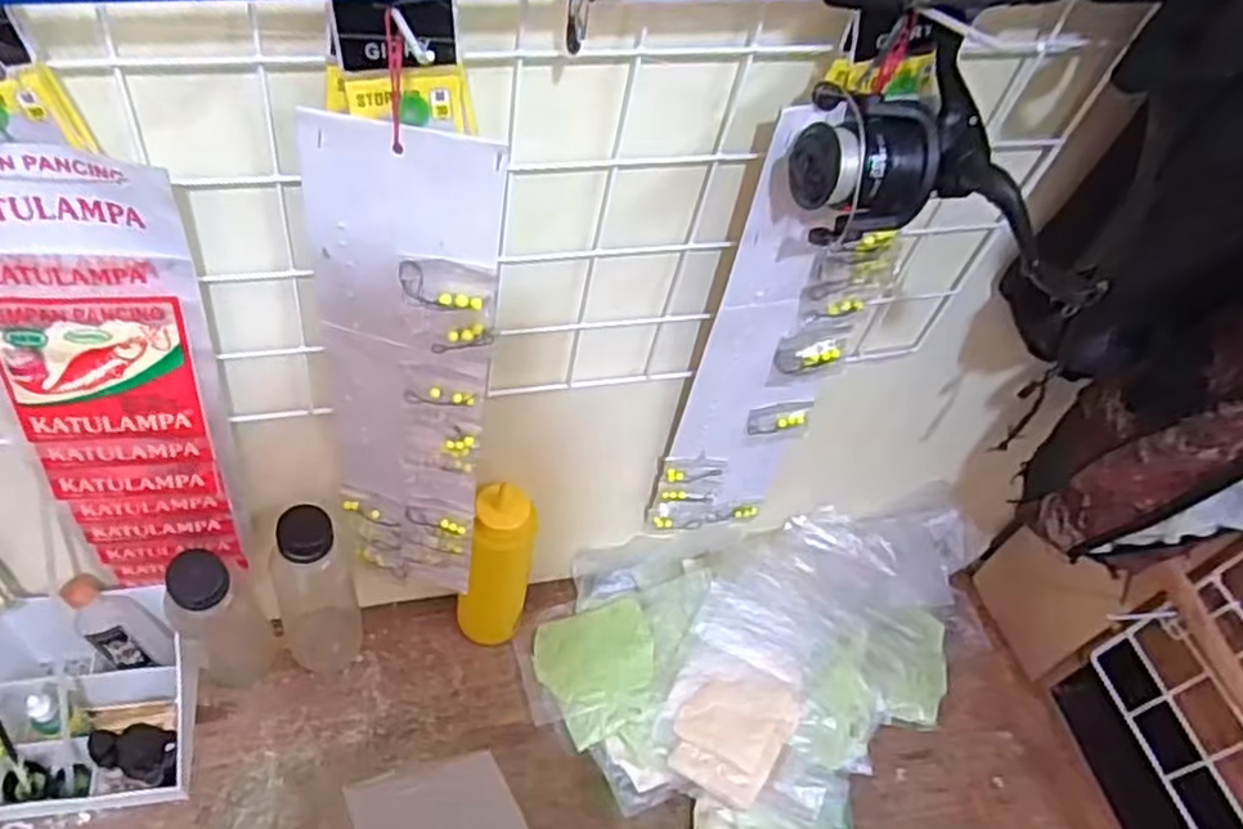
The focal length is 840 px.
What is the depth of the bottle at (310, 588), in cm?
68.3
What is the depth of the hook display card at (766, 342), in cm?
58.8
